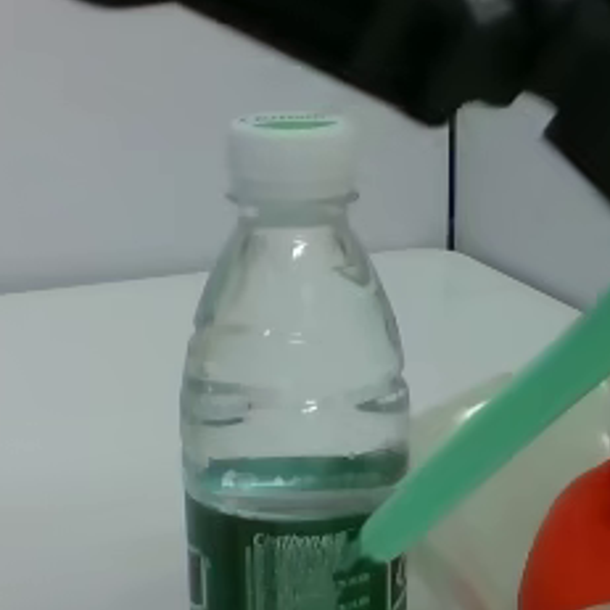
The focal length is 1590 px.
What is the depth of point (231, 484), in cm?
40.0
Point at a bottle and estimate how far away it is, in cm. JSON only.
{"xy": [297, 400], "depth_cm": 39.5}
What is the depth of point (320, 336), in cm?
39.7
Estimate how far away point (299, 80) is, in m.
0.914
